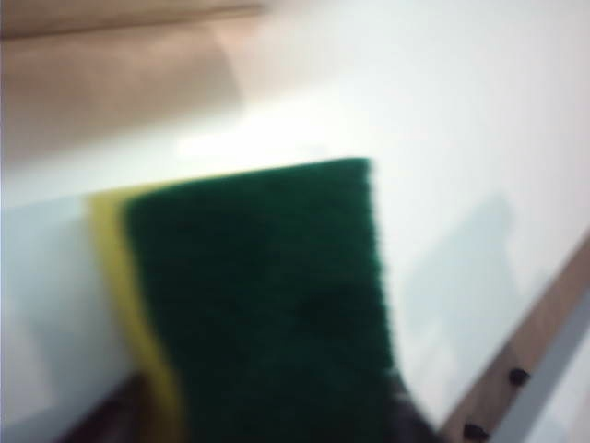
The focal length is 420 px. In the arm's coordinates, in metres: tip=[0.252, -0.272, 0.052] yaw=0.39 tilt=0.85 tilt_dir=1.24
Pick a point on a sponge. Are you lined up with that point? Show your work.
Sponge: pixel (258, 295)
Where the gripper would land if lowered straight down: (251, 385)
Offset right in the image ≈ 0.001 m
Offset up in the image ≈ 0.021 m
Image right, in the arm's axes = (cos(yaw), sin(yaw)) = (cos(0.39), sin(0.39)) = (0.925, 0.380)
Image up, in the arm's axes = (-sin(yaw), cos(yaw)) = (-0.380, 0.925)
Move = offset right · image right + offset up · image up = 0.001 · (0.925, 0.380) + 0.021 · (-0.380, 0.925) = (-0.007, 0.020) m
Target = tip + move = (0.252, -0.272) + (-0.007, 0.020) = (0.245, -0.252) m
Length of the move = √((-0.007)² + 0.020²) = 0.021 m
Lined up (within 0.02 m)? 0.021 ≥ 0.02, so no
